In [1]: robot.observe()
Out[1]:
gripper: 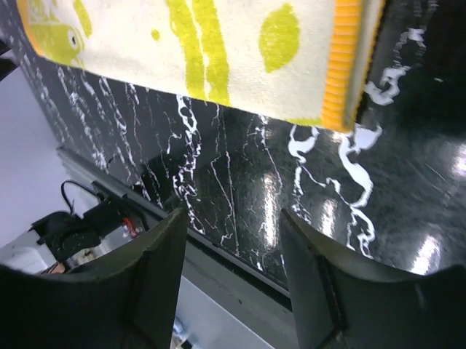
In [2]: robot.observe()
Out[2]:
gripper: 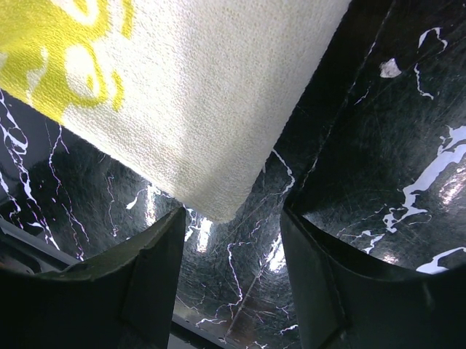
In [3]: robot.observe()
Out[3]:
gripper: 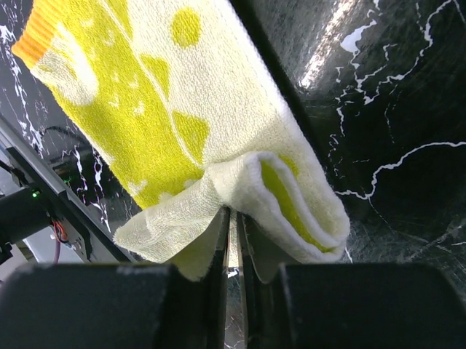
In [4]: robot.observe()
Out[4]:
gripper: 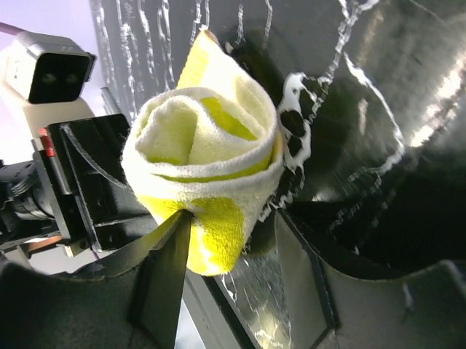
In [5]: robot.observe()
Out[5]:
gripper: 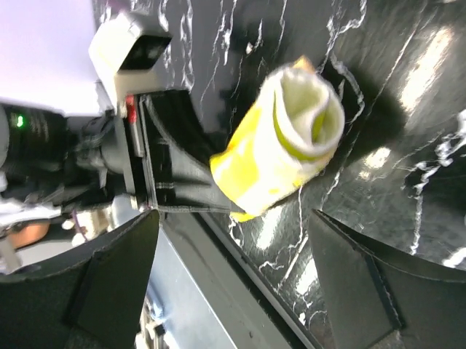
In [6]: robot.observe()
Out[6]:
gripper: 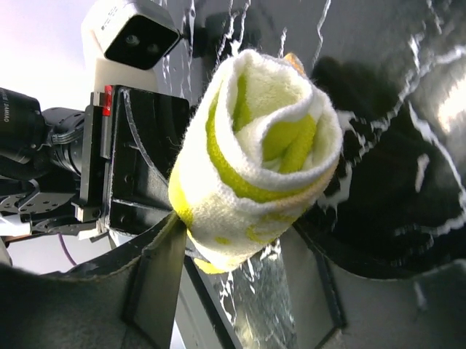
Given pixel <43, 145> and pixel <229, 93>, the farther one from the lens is pixel <43, 145>.
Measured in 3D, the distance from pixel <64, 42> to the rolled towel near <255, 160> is 24.0 inches.
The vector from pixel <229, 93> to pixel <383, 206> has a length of 2.7 inches.
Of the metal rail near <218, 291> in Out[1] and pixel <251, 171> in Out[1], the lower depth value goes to pixel <251, 171> in Out[1].
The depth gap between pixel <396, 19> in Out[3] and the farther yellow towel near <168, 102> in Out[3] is 2.3 inches.
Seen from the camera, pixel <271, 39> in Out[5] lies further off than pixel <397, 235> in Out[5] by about 1.5 inches.
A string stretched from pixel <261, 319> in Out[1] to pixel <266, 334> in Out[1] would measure 1.2 inches.
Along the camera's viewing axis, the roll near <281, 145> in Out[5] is 5.7 inches out.
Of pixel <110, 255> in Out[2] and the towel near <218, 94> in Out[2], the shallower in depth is pixel <110, 255> in Out[2].
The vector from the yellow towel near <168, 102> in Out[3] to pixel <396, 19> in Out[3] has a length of 3.9 inches.
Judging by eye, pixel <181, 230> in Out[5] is 17.6 inches from the camera.
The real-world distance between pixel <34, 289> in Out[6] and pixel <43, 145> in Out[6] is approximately 9.5 inches.
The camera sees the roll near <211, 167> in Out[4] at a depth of 4.5 inches.
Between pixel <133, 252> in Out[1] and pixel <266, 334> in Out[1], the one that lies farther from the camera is pixel <266, 334> in Out[1].
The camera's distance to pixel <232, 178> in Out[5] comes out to 7.6 inches.
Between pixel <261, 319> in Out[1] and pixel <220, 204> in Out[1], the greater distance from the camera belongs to pixel <261, 319> in Out[1].
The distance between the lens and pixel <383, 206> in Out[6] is 4.0 inches.
